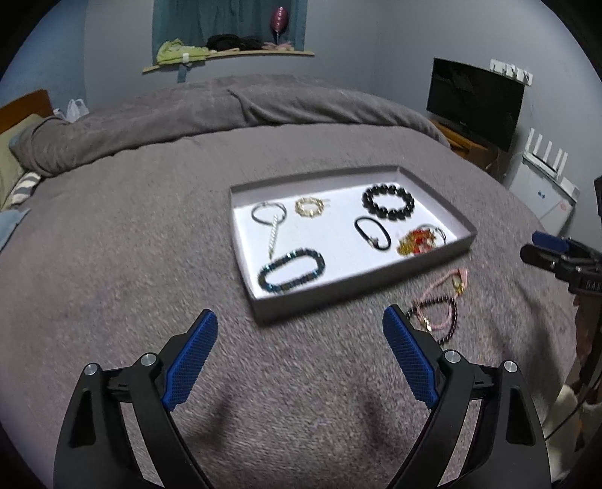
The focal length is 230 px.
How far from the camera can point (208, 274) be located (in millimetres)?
231

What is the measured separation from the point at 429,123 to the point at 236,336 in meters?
0.989

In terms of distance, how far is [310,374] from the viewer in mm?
159

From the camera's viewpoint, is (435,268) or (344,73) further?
(344,73)

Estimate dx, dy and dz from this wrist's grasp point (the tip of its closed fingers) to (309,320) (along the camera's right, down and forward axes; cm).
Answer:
(0.8, 2.7, 6.3)

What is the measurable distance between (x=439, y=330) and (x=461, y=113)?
153.7 centimetres

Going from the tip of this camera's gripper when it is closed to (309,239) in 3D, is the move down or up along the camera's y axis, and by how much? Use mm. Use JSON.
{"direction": "up", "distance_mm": 46}

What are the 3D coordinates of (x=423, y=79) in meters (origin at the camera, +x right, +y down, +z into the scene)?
(1.037, -1.437, 1.369)

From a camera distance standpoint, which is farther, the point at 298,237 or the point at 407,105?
the point at 407,105

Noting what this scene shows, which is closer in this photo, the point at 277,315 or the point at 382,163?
the point at 277,315

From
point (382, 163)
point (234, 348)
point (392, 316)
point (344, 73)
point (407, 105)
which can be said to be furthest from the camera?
point (344, 73)

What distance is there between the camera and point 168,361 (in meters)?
0.068

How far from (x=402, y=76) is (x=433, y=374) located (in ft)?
7.943

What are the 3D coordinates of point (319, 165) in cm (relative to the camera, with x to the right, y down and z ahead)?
(3.5, -16.0, 42.5)

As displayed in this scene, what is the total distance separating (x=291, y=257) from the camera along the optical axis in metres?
0.246

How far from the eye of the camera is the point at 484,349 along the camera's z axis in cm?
16.7

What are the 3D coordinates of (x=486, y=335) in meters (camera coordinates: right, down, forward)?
(0.200, 0.094, 0.177)

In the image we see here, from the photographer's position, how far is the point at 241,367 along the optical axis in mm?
162

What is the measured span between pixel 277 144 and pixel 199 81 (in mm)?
874

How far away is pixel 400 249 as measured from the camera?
0.852 ft

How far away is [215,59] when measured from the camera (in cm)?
145.5

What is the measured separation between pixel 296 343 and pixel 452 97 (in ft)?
5.531

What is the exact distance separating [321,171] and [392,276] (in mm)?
193

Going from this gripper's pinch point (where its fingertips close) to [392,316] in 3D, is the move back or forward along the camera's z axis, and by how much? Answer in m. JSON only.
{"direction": "back", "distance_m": 0.027}

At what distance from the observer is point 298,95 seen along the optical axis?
636mm

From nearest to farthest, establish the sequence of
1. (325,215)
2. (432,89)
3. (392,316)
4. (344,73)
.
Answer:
(392,316) < (325,215) < (432,89) < (344,73)

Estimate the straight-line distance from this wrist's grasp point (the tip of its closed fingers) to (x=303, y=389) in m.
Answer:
0.072
